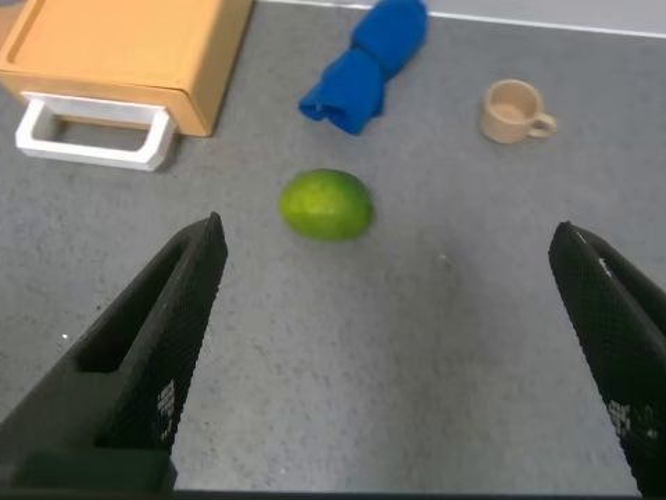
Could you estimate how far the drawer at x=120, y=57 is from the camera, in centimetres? 43.8 centimetres.
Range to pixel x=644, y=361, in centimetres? 8.1 centimetres.
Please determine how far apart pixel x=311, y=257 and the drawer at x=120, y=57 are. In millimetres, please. 264 millimetres.
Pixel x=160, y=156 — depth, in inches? 17.4 inches.
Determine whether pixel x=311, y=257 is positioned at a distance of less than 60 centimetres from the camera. Yes.
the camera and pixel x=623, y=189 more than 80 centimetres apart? No.
